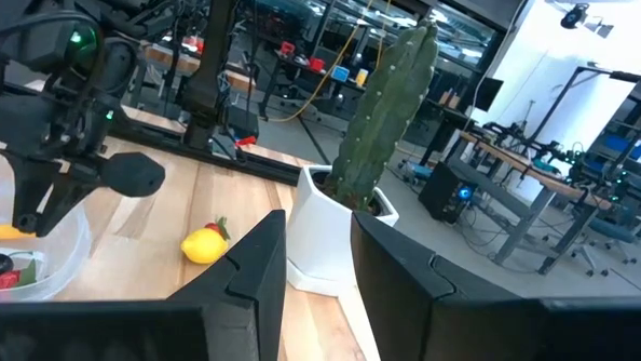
Input: sideways and vertical correction to aim the gripper at the yellow lemon at (203, 246)? Answer in mm. A rough figure will do. Write numbers in words.
Output: Left: one hundred twenty-two millimetres / down: one hundred eighty-nine millimetres
Input: to point at the red strawberry at (7, 280) how must the gripper move in left right and up down
Answer in mm. A rough figure will do. Write numbers in words.
Output: Left: two hundred fifty-three millimetres / down: one hundred thirty-nine millimetres
Input: how far do I still have to push forward to be even with the red strawberry at (7, 280)
Answer in mm. A rough figure will do. Write numbers in words.
Output: One hundred forty-five millimetres
Input: Are my fingertips within 200 millimetres of the white pot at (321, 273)? True or false?
Output: False
